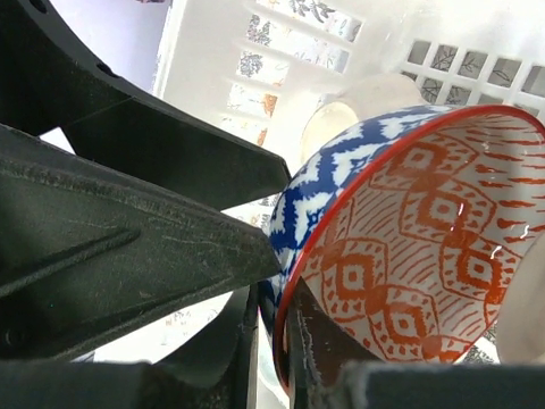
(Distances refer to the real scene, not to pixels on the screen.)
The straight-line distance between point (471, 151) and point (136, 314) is thirteen centimetres.
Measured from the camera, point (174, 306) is twelve centimetres away.
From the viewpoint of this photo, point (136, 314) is twelve centimetres away.
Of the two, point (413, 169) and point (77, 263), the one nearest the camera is point (77, 263).
